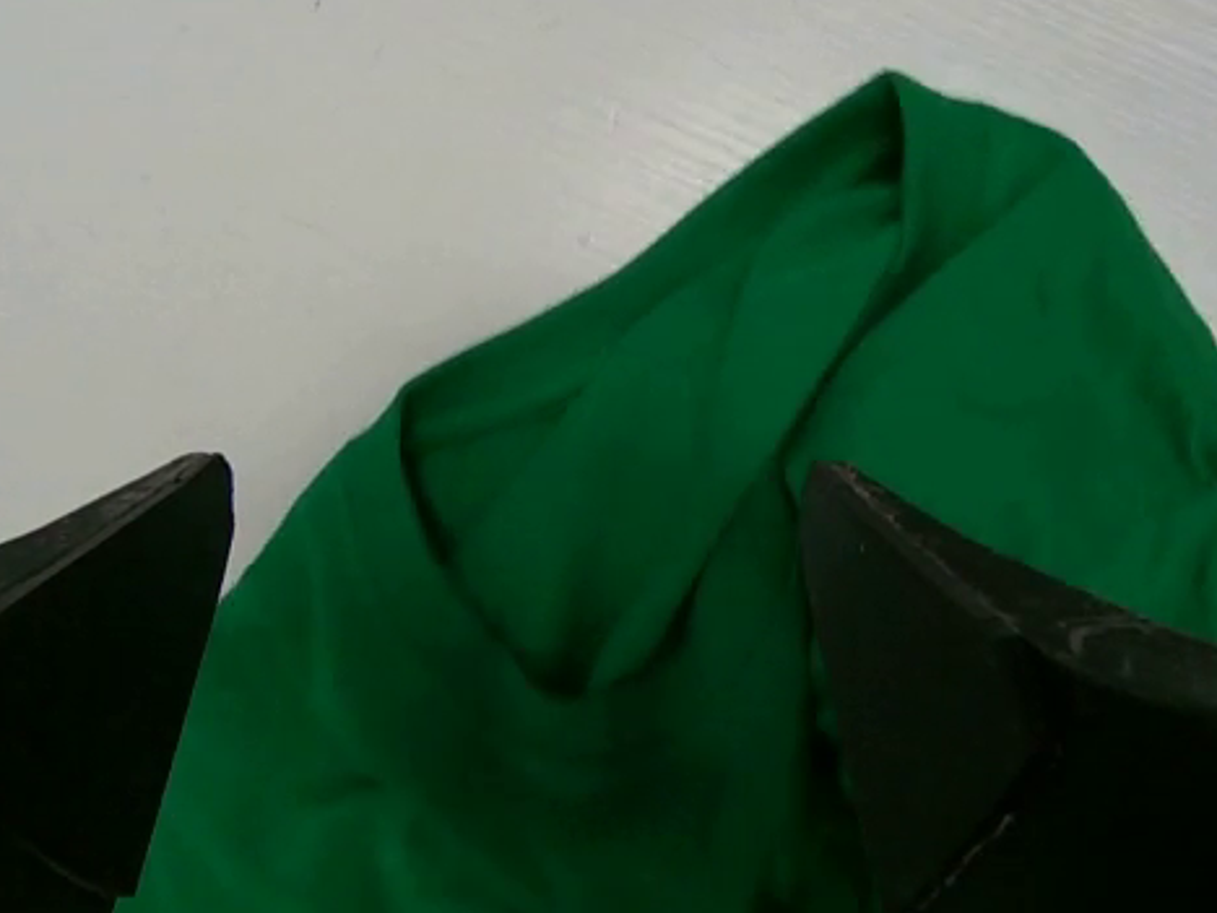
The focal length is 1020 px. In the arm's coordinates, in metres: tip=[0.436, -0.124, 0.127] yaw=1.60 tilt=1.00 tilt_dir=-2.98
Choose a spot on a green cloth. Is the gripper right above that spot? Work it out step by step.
Green cloth: pixel (505, 734)
Spot straight below the gripper: (620, 476)
Offset right in the image ≈ -0.029 m
Offset up in the image ≈ -0.066 m
Image right, in the arm's axes = (cos(yaw), sin(yaw)) = (cos(1.60), sin(1.60)) = (-0.029, 1.000)
Image up, in the arm's axes = (-sin(yaw), cos(yaw)) = (-1.000, -0.029)
Move = offset right × image right + offset up × image up = -0.029 × (-0.029, 1.000) + (-0.066) × (-1.000, -0.029) = (0.067, -0.027) m
New position = tip + move = (0.436, -0.124) + (0.067, -0.027) = (0.503, -0.151) m
Length of the move = √(0.067² + (-0.027)²) = 0.072 m
Lined up (within 0.02 m)? 0.072 ≥ 0.02, so no
